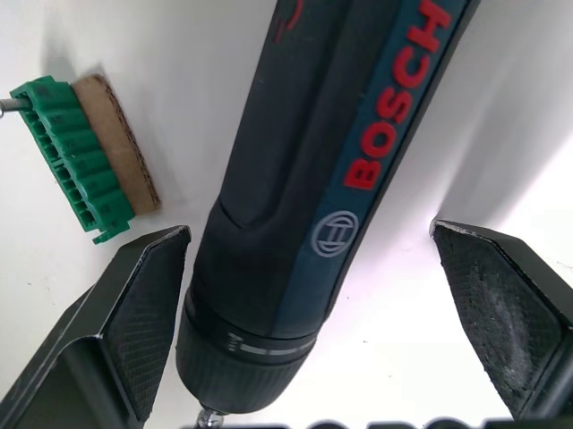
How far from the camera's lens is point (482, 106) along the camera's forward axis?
85 millimetres

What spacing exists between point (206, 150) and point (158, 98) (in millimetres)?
21

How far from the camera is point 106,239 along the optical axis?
11.1cm

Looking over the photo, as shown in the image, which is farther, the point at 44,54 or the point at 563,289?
the point at 44,54

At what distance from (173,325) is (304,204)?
0.185ft

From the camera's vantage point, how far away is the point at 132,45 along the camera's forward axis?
0.333 ft

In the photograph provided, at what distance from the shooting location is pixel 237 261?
0.246ft

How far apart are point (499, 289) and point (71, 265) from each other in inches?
5.74

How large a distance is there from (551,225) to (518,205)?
1.1 centimetres

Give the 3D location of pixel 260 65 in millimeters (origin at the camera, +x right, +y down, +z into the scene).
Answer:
(-5, -29, 70)

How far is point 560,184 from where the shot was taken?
8.8 centimetres

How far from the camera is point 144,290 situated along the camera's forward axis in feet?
0.240

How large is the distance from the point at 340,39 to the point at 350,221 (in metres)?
0.033

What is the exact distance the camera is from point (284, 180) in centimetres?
6.6

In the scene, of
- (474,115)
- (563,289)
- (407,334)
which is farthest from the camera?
(407,334)

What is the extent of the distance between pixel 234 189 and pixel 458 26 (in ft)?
0.171

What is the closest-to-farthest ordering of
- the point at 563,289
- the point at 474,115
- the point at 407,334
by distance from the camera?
the point at 563,289
the point at 474,115
the point at 407,334

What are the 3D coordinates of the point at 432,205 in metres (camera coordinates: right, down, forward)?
(0.041, -0.002, 0.097)

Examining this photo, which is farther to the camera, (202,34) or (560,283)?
(202,34)

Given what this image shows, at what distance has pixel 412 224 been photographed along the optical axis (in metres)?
0.100

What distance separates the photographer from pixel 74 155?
0.343 ft

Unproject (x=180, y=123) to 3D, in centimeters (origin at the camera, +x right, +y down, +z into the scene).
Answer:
(-3.2, -2.7, 10.7)

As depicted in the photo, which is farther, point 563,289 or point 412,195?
point 412,195
